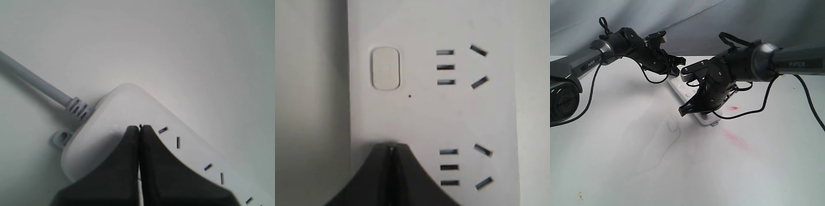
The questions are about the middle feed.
how much do we translate the arm in the plane normal to the approach direction to target the power strip near <437, 112> Answer: Aligning the claw with the power strip near <437, 112> in the gripper's own frame takes 2.1 cm right and 2.2 cm up.
Determine if the end effector, advanced 5 cm along its pointing direction, would still be short of the power strip near <437, 112>. Answer: no
